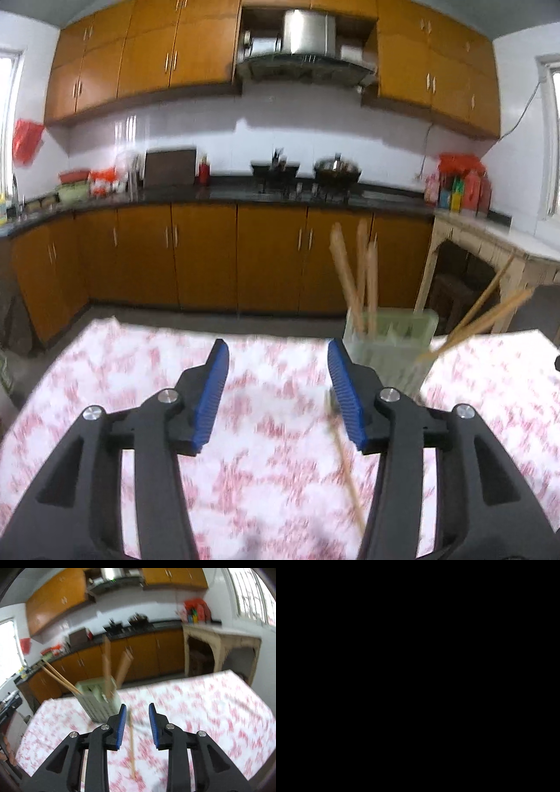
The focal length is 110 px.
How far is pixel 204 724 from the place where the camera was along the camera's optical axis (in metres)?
0.261

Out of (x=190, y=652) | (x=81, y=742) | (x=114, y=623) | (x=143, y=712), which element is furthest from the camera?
(x=114, y=623)

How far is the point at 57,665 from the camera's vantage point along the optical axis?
1.450 m

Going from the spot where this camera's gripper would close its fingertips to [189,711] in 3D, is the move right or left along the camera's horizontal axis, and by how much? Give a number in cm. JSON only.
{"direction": "right", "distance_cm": 17.6}

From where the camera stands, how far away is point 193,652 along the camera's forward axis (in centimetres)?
119.3

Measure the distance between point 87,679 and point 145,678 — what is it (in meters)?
0.960

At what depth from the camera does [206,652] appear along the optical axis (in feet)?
3.704

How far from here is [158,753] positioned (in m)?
0.227

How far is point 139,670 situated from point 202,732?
5.036 ft

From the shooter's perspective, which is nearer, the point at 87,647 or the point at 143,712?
the point at 143,712

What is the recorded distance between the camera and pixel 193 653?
3.891 feet

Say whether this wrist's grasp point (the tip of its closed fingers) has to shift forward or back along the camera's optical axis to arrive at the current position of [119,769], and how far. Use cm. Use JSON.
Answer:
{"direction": "forward", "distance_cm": 7.1}

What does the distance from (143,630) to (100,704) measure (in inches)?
49.95

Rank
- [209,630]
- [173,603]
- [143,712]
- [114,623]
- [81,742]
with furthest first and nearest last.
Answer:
[173,603], [114,623], [209,630], [143,712], [81,742]

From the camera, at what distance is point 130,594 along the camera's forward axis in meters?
1.429

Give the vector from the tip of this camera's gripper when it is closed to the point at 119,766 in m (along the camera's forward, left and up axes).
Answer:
(0.080, 0.049, -0.191)

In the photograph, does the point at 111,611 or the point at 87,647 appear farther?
the point at 111,611

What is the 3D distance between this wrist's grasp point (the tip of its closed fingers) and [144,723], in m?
0.221

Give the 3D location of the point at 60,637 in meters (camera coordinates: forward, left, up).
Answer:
(1.714, 1.686, 0.930)

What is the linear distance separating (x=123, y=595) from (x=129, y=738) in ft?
6.678

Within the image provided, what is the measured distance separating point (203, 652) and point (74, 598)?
206.9cm

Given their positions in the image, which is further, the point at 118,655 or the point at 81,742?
the point at 118,655

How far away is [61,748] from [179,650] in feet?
5.248

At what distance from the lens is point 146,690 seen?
470 millimetres

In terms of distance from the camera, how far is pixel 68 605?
1125 mm

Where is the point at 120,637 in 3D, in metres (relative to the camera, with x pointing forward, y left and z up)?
(1.313, 0.232, 0.565)

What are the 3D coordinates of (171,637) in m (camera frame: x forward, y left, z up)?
(1.323, -0.462, 0.589)
